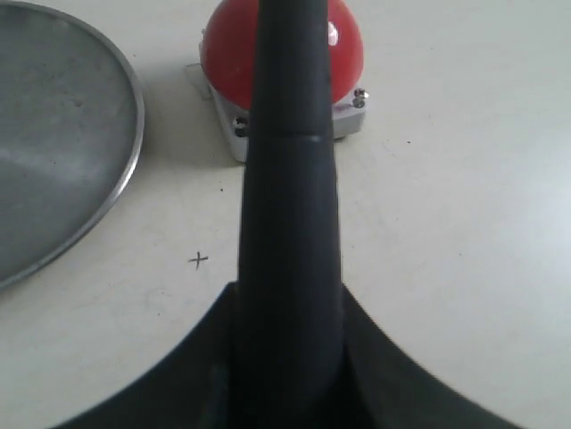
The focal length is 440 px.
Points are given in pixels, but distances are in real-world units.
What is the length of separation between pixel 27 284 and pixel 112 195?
59 mm

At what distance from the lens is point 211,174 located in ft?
0.84

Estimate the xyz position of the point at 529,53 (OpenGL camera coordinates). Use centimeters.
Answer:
(18.2, 10.4, -32.8)

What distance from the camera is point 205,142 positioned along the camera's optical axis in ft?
0.87

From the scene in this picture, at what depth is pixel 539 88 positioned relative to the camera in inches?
12.26

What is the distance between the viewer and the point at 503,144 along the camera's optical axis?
285 millimetres

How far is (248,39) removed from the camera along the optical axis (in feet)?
0.72

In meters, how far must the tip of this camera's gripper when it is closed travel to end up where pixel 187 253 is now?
0.12

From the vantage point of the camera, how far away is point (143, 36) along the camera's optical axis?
0.30m

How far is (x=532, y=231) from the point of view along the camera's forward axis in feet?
0.84

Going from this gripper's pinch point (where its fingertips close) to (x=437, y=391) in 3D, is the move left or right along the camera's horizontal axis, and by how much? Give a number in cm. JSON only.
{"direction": "right", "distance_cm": 2.2}

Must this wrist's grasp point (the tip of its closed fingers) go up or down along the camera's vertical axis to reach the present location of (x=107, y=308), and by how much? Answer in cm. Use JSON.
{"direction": "down", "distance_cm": 2.3}

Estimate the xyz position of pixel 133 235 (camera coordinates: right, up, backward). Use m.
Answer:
(-0.080, -0.022, -0.234)

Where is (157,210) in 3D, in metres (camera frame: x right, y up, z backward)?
(-0.069, -0.009, -0.242)

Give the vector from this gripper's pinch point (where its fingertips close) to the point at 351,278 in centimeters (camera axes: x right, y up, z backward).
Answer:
(3.4, -1.2, -11.3)

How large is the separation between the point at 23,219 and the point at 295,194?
0.669 feet

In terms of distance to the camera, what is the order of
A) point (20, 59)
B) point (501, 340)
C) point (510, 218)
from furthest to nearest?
point (20, 59), point (510, 218), point (501, 340)

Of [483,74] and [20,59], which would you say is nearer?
[20,59]

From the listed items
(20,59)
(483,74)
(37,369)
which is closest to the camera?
(37,369)

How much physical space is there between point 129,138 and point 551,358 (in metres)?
0.25

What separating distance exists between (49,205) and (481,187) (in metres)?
0.25

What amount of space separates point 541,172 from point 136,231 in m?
0.24

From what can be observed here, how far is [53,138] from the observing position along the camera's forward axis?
25.6 centimetres

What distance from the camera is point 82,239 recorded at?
23.0cm

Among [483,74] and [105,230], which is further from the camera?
[483,74]

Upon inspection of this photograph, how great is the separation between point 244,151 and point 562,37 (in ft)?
0.89

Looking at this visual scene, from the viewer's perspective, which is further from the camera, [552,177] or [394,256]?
[552,177]
